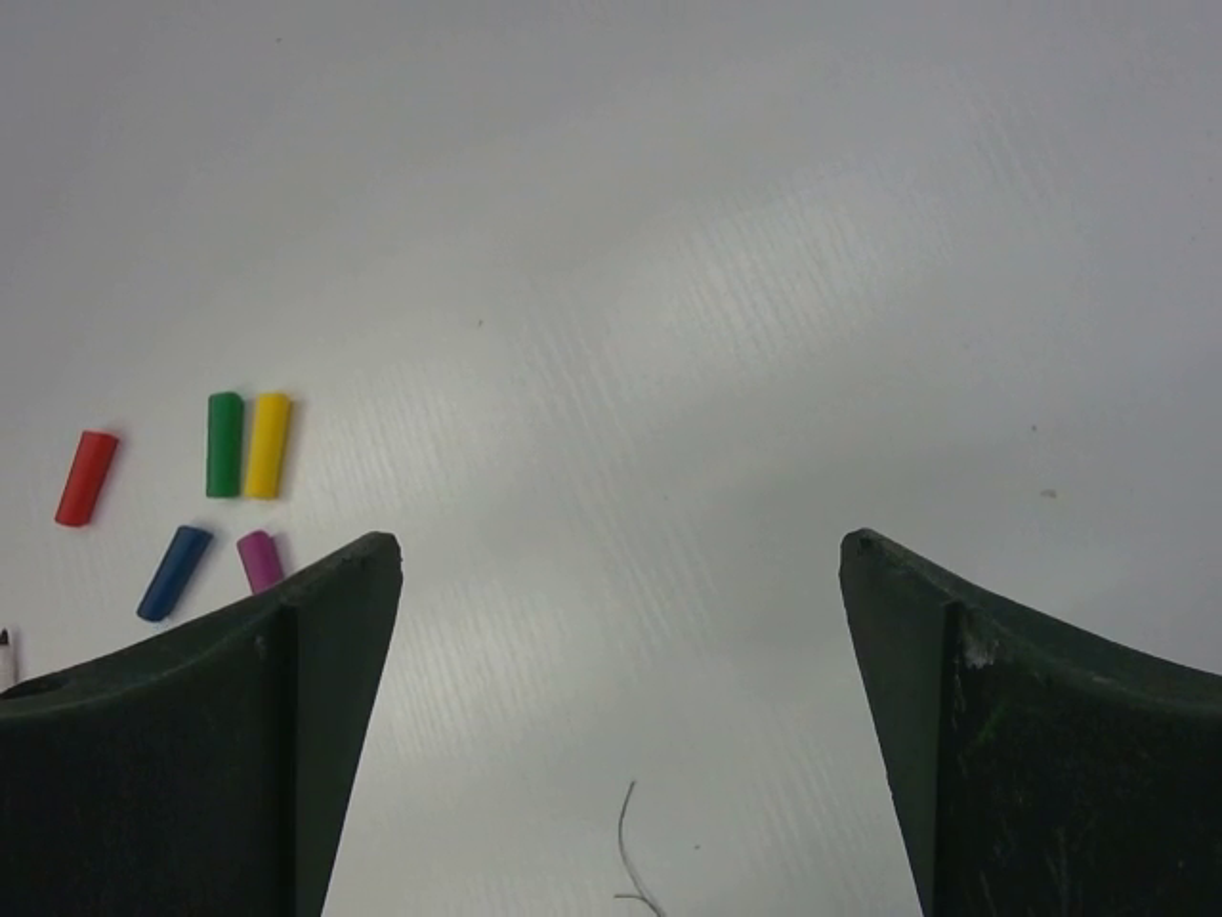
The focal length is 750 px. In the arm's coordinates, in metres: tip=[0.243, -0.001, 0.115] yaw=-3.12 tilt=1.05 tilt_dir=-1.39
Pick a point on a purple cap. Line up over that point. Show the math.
Purple cap: pixel (260, 558)
Going straight down, the gripper lands at: (703, 557)
Error right in the image ≈ -0.168 m
Error up in the image ≈ 0.001 m
Image right, in the arm's axes = (cos(yaw), sin(yaw)) = (cos(-3.12), sin(-3.12)) = (-1.000, -0.022)
Image up, in the arm's axes = (-sin(yaw), cos(yaw)) = (0.022, -1.000)
Move = error right * image right + error up * image up = -0.168 * (-1.000, -0.022) + 0.001 * (0.022, -1.000) = (0.168, 0.003) m
New position = tip + move = (0.243, -0.001) + (0.168, 0.003) = (0.411, 0.002) m
Length of the move = sqrt(0.168^2 + 0.003^2) = 0.168 m
Lined up before moving (within 0.02 m)? 0.168 >= 0.02, so no
